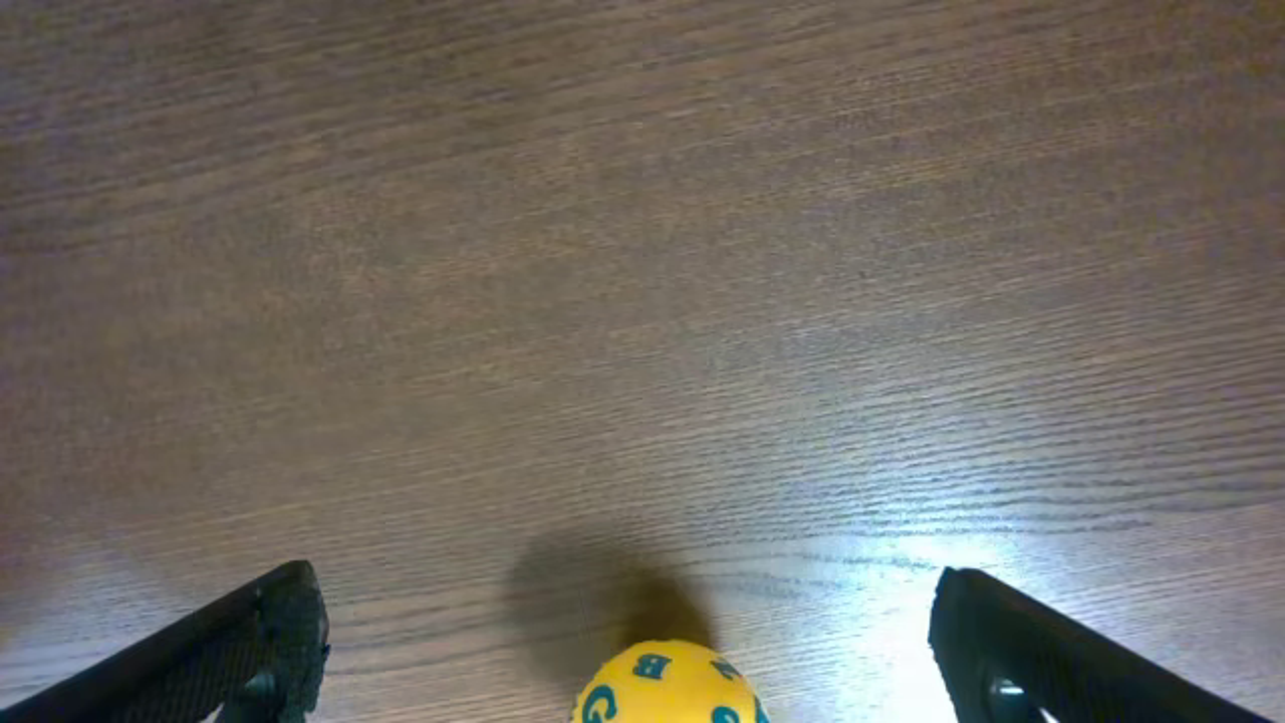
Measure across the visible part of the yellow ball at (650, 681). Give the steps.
Physical span ~ 4.8 cm
Edges: (591, 681), (745, 681)
Apparent span = 745 - 591 = 154 px
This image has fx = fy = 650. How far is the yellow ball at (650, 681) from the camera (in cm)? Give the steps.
Depth = focal length * physical span / apparent span = 650 * 4.8 / 154 = 20.3 cm
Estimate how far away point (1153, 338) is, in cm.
21.8
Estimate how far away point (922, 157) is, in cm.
20.7
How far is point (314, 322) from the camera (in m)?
0.214
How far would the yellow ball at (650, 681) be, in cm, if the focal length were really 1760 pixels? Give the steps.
Depth = focal length * physical span / apparent span = 1760 * 4.8 / 154 = 54.9 cm
